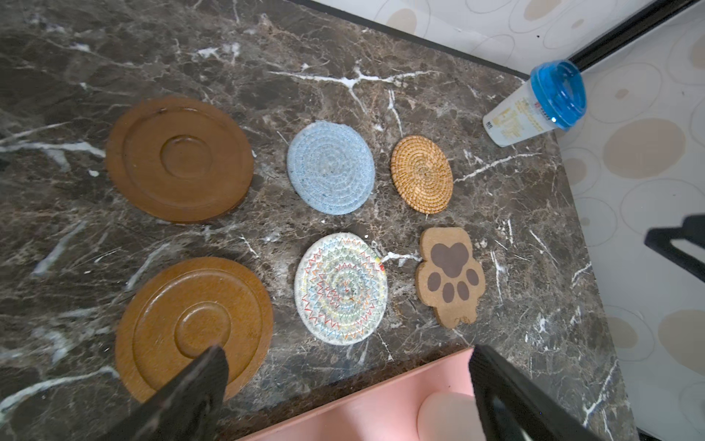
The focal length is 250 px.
Which side of the image, left or right, is nearer to the brown disc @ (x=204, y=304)?
=> left
Would moving the gripper right in the camera's view bring it closer to the brown disc?
=> no
